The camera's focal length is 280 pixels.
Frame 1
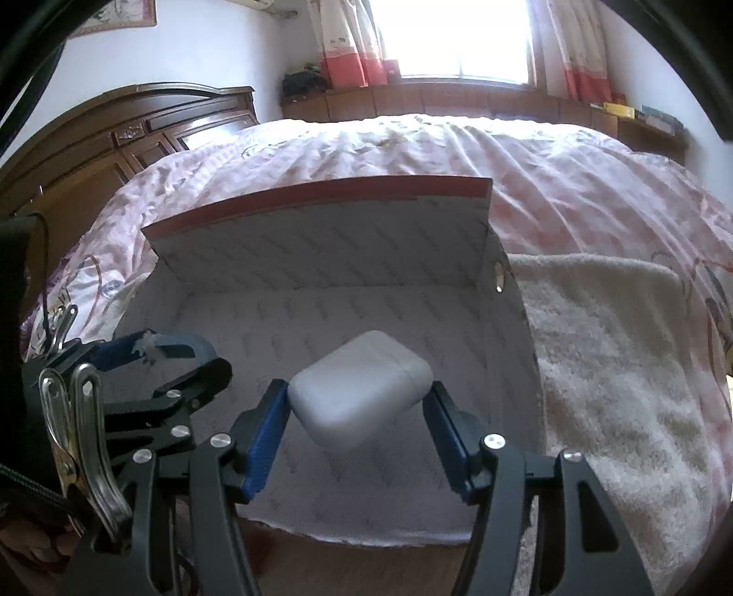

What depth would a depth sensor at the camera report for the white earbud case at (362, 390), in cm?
about 9.8 cm
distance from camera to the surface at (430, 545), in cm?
about 6.7 cm
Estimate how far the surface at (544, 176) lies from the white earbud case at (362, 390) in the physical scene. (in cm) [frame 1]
about 35.1 cm
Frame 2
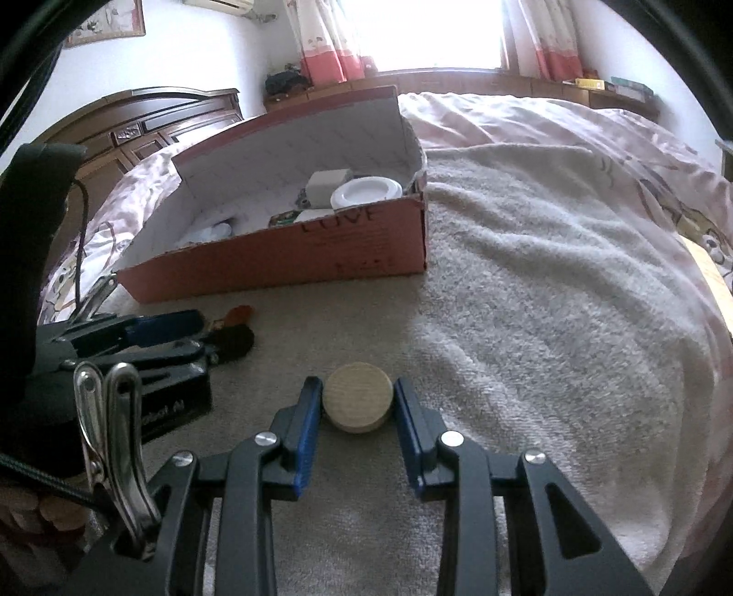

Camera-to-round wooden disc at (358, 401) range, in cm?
about 11.2 cm
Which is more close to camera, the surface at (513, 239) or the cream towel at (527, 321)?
the cream towel at (527, 321)
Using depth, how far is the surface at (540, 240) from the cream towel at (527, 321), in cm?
about 6.9 cm
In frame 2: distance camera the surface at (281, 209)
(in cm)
about 25.1 cm
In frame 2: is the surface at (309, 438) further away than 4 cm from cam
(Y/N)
Y
